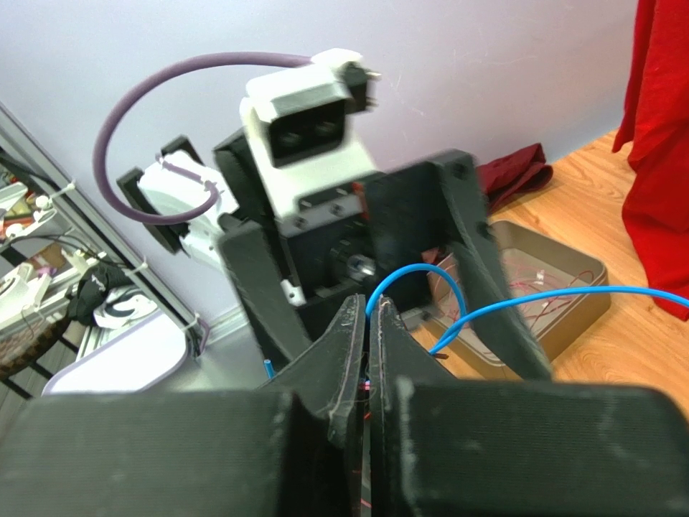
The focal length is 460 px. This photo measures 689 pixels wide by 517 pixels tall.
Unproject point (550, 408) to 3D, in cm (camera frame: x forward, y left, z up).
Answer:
(3.3, -1.5, -1.1)

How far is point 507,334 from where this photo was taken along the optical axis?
0.219m

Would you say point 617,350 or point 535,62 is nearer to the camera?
point 617,350

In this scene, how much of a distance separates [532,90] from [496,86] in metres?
0.070

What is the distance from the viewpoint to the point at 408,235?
24.5cm

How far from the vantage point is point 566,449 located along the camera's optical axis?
3.1cm

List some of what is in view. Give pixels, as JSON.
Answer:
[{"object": "blue cable", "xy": [603, 289]}]

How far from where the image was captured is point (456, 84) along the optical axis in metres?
0.736

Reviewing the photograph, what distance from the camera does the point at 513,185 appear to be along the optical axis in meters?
0.736

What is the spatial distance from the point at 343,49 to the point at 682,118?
0.447 metres

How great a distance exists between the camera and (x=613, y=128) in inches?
30.95

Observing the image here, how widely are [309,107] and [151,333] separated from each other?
0.813 meters

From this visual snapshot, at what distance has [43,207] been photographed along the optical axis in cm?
66.8

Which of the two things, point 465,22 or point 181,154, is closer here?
point 181,154

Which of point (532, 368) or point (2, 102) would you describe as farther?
point (2, 102)

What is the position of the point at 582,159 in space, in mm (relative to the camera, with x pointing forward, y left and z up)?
(762, -404, 167)

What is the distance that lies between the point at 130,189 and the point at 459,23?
1.733 ft

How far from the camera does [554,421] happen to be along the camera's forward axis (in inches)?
1.26
